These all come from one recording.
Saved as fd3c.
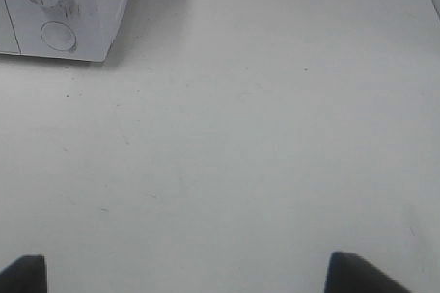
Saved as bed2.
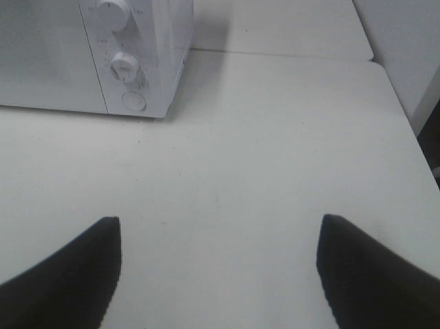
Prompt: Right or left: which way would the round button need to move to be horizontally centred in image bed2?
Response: Right.

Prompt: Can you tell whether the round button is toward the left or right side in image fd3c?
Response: Left.

